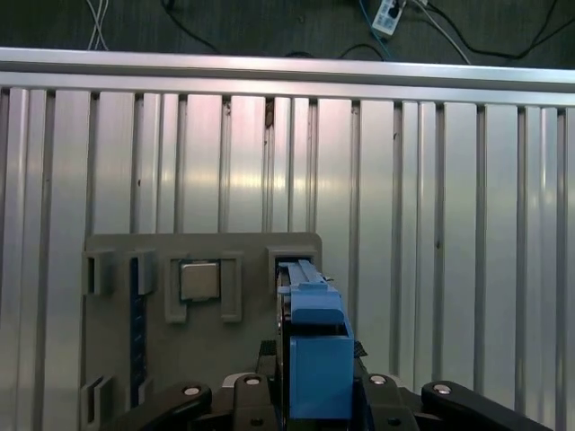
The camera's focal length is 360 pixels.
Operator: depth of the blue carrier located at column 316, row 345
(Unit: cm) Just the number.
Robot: 11.5
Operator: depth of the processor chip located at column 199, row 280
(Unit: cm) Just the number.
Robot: 30.4
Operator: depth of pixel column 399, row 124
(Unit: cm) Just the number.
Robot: 33.8
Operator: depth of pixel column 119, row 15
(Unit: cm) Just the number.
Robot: 117.2
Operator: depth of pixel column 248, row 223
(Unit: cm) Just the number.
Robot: 32.4
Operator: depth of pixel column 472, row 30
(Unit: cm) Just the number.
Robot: 120.6
